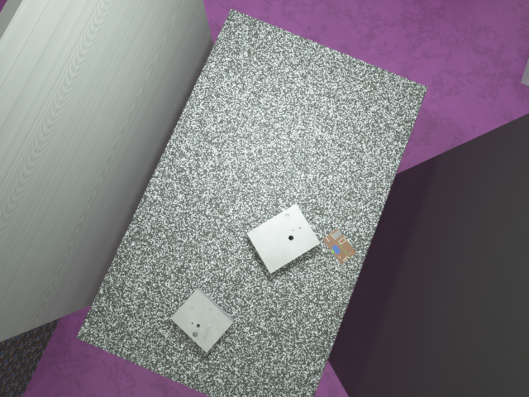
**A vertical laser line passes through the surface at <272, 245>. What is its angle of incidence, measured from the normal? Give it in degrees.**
0 degrees

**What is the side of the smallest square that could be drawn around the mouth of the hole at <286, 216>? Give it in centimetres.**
1.6 cm

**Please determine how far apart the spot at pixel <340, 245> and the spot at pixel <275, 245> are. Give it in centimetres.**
18.5 cm

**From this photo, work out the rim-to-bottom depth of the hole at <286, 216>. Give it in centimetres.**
0.8 cm

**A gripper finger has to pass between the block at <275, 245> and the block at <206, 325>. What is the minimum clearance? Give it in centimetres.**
15.8 cm

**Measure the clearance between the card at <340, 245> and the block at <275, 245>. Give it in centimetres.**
1.6 cm

